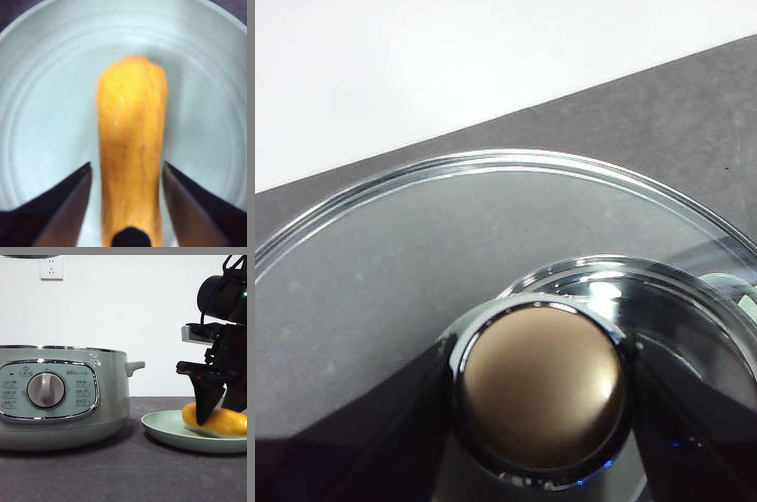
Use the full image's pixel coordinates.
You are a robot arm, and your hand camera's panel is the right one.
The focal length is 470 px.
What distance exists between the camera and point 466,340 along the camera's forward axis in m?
0.113

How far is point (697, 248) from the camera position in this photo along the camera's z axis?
0.610 ft

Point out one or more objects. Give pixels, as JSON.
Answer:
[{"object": "lid", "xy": [405, 263]}]

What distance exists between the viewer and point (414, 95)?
28.36 inches

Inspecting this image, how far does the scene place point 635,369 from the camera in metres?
0.109

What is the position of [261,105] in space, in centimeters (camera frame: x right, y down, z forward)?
(-32.0, -19.1, 65.0)

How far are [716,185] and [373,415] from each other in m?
0.658

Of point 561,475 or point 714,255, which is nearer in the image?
point 561,475

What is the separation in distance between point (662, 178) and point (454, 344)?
2.017ft

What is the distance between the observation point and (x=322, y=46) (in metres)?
0.635

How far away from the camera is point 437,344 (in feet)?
0.401

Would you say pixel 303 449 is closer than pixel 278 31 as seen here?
Yes

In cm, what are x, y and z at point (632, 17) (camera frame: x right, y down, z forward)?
(21.1, -38.9, 78.1)

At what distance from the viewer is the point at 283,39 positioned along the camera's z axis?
0.614 meters

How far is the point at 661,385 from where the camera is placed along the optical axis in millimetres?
95

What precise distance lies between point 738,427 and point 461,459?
6.7 cm

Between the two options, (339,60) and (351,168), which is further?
(351,168)

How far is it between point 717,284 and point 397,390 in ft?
0.432
